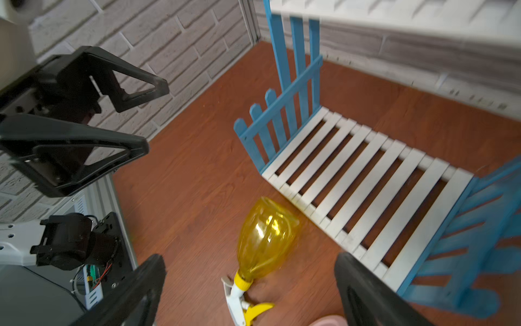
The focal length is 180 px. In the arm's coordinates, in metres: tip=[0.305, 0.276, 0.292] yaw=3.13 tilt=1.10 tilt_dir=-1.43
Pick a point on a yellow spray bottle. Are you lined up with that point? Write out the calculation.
Yellow spray bottle: at (270, 230)
Spot straight below the gripper: (297, 289)
Gap right in the image ≈ -0.027 m
Gap up in the image ≈ 0.071 m
Image right, in the arm's axes = (cos(yaw), sin(yaw)) = (cos(3.13), sin(3.13)) = (-1.000, 0.012)
Image up, in the arm's axes = (-sin(yaw), cos(yaw)) = (-0.012, -1.000)
Move = gap right × image right + gap up × image up = -0.027 × (-1.000, 0.012) + 0.071 × (-0.012, -1.000) = (0.026, -0.071) m
New position = tip + move = (0.305, 0.276) + (0.026, -0.071) = (0.331, 0.205) m
Length of the move = √(0.026² + (-0.071)²) = 0.076 m
Lined up (within 0.02 m)? 0.076 ≥ 0.02, so no
